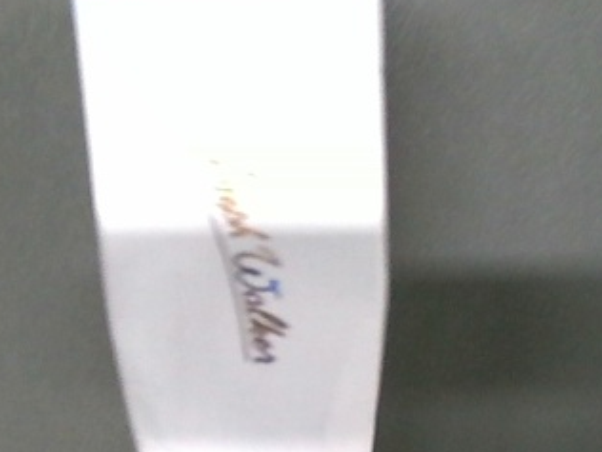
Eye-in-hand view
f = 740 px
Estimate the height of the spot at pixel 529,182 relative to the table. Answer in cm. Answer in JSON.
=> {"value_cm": 0.0}
